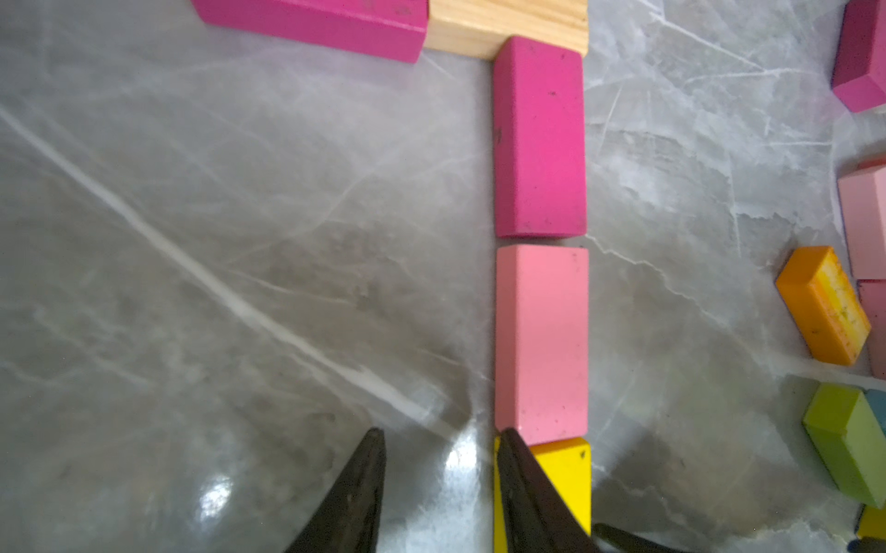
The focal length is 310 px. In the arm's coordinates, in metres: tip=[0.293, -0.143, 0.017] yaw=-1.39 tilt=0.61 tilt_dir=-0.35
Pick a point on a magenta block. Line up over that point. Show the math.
Magenta block: pixel (538, 139)
Spot straight below the gripper: (432, 435)
Error right in the picture ≈ 0.031 m
Error up in the picture ≈ 0.092 m
Picture right, in the arm's axes = (cos(yaw), sin(yaw)) = (cos(-1.39), sin(-1.39)) = (0.180, -0.984)
Picture up, in the arm's axes = (-sin(yaw), cos(yaw)) = (0.984, 0.180)
Move = error right × picture right + error up × picture up = 0.031 × (0.180, -0.984) + 0.092 × (0.984, 0.180) = (0.096, -0.014) m
Goal = tip + move = (0.293, -0.143) + (0.096, -0.014) = (0.389, -0.157) m
Length of the move = √(0.096² + (-0.014)²) = 0.097 m
Already lined up (within 0.02 m)? 0.097 ≥ 0.02, so no
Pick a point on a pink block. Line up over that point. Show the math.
Pink block: pixel (541, 345)
Spot straight below the gripper: (432, 435)
Error right in the picture ≈ 0.033 m
Error up in the picture ≈ 0.029 m
Picture right, in the arm's axes = (cos(yaw), sin(yaw)) = (cos(-1.39), sin(-1.39)) = (0.180, -0.984)
Picture up, in the arm's axes = (-sin(yaw), cos(yaw)) = (0.984, 0.180)
Move = error right × picture right + error up × picture up = 0.033 × (0.180, -0.984) + 0.029 × (0.984, 0.180) = (0.034, -0.027) m
Goal = tip + move = (0.293, -0.143) + (0.034, -0.027) = (0.327, -0.170) m
Length of the move = √(0.034² + (-0.027)²) = 0.043 m
Already lined up (within 0.02 m)? 0.043 ≥ 0.02, so no
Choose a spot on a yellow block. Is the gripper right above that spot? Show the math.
Yellow block: pixel (565, 478)
Spot straight below the gripper: (432, 435)
Error right in the picture ≈ 0.041 m
Error up in the picture ≈ -0.014 m
Picture right, in the arm's axes = (cos(yaw), sin(yaw)) = (cos(-1.39), sin(-1.39)) = (0.180, -0.984)
Picture up, in the arm's axes = (-sin(yaw), cos(yaw)) = (0.984, 0.180)
Move = error right × picture right + error up × picture up = 0.041 × (0.180, -0.984) + (-0.014) × (0.984, 0.180) = (-0.006, -0.043) m
Goal = tip + move = (0.293, -0.143) + (-0.006, -0.043) = (0.287, -0.186) m
Length of the move = √((-0.006)² + (-0.043)²) = 0.043 m
Lined up (within 0.02 m)? 0.043 ≥ 0.02, so no
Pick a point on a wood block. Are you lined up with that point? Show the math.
Wood block: pixel (508, 24)
Spot straight below the gripper: (432, 435)
Error right in the picture ≈ 0.020 m
Error up in the picture ≈ 0.125 m
Picture right, in the arm's axes = (cos(yaw), sin(yaw)) = (cos(-1.39), sin(-1.39)) = (0.180, -0.984)
Picture up, in the arm's axes = (-sin(yaw), cos(yaw)) = (0.984, 0.180)
Move = error right × picture right + error up × picture up = 0.020 × (0.180, -0.984) + 0.125 × (0.984, 0.180) = (0.127, 0.003) m
Goal = tip + move = (0.293, -0.143) + (0.127, 0.003) = (0.420, -0.140) m
Length of the move = √(0.127² + 0.003²) = 0.127 m
Lined up (within 0.02 m)? 0.127 ≥ 0.02, so no
